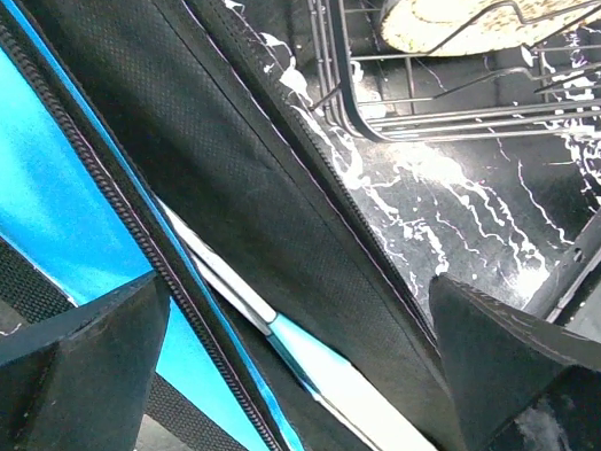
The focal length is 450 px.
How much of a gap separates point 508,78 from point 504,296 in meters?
0.17

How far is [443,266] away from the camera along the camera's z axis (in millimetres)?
337

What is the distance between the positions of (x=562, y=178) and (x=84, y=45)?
0.37 metres

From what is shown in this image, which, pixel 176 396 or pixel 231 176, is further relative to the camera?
pixel 176 396

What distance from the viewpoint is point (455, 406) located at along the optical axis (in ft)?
0.41

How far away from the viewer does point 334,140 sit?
12.14 inches

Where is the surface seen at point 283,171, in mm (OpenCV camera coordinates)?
(-5, -16, 137)

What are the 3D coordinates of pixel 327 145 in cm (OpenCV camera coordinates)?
(1.9, -5.5, 30.7)

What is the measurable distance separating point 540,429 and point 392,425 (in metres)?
0.12

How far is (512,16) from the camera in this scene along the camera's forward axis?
0.29m

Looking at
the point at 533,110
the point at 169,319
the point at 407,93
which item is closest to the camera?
the point at 169,319

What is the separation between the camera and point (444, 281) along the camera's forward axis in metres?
0.14

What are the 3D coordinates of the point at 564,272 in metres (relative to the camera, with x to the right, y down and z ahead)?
(0.221, 0.039, 0.368)

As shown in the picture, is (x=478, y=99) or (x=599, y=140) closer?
(x=478, y=99)

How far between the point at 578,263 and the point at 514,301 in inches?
2.79

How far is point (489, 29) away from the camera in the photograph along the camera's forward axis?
298 millimetres

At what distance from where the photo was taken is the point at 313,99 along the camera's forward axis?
0.995 feet

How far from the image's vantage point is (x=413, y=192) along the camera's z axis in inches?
12.86

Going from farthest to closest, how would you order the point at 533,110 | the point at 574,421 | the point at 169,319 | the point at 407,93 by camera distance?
the point at 533,110 > the point at 407,93 > the point at 169,319 > the point at 574,421

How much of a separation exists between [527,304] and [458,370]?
0.908 feet

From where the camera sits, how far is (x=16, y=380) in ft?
0.23

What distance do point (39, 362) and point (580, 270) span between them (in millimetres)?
409
